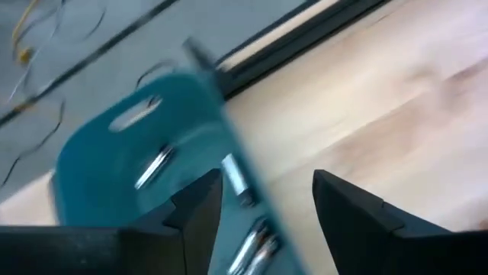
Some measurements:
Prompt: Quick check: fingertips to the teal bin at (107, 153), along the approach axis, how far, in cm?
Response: Approx. 10.9 centimetres

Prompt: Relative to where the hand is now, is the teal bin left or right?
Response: Left

